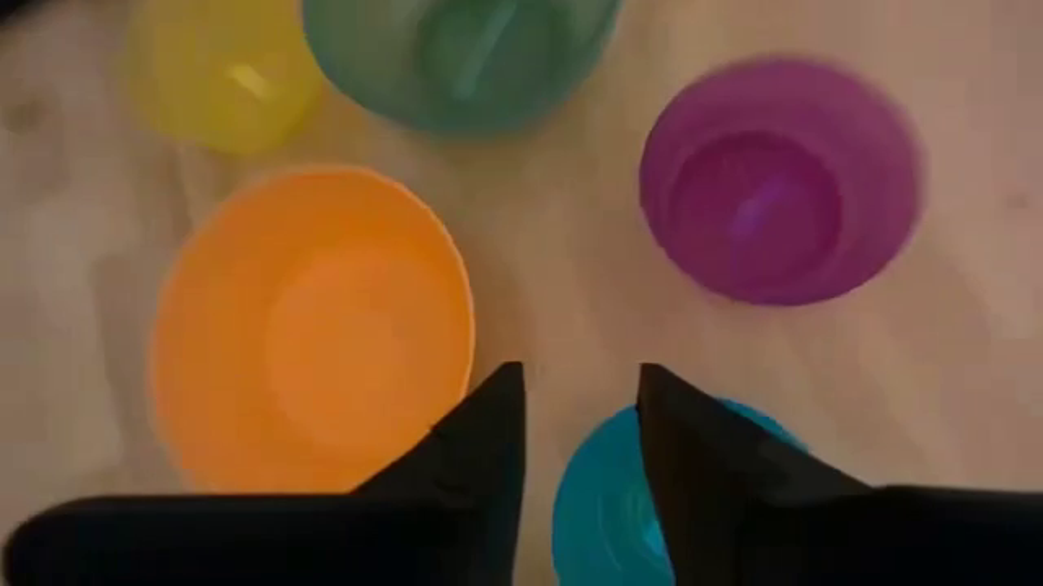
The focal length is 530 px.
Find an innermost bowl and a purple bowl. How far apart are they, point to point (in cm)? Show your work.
Innermost bowl: at (755, 212), depth: about 28.2 cm
Purple bowl: at (779, 163), depth: about 28.4 cm
Gap across the image: about 3.0 cm
Depth gap = 28.4 - 28.2 = 0.2 cm
Distance = sqrt(gap across the image^2 + depth gap^2) = sqrt(3.0^2 + 0.2^2) = 3.0 cm
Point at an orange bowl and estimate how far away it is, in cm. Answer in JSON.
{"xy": [313, 336], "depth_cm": 32.2}
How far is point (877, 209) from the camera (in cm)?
25.4
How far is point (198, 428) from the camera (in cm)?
29.0
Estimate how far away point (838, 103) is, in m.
0.26
